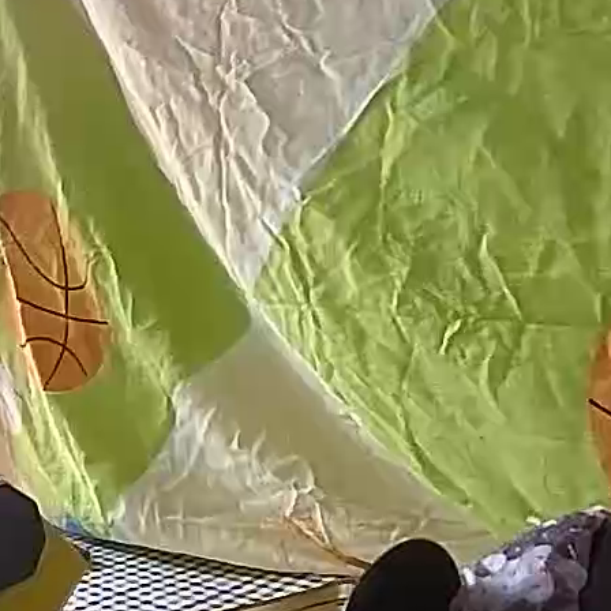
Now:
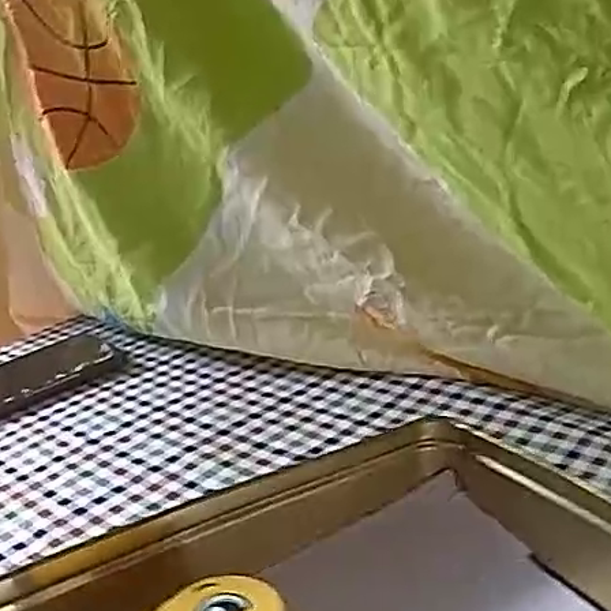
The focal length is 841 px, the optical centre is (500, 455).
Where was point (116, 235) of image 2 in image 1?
[83, 450]
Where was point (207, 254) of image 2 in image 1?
[161, 471]
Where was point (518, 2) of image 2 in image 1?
[410, 270]
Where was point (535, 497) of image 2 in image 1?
out of view
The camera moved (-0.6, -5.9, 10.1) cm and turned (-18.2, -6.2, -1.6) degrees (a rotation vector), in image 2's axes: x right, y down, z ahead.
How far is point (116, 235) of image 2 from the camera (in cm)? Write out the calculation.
Same point in image 1: (83, 450)
Lens distortion: too large to triangulate
Estimated depth ≈ 48.8 cm
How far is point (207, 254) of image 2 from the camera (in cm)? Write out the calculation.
Same point in image 1: (161, 471)
Lens distortion: too large to triangulate
Estimated depth ≈ 48.2 cm
